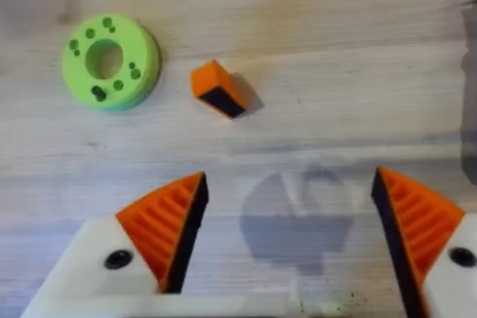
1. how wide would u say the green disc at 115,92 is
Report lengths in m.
That'd be about 0.091 metres.
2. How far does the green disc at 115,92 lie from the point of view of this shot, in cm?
Approximately 32.3 centimetres.
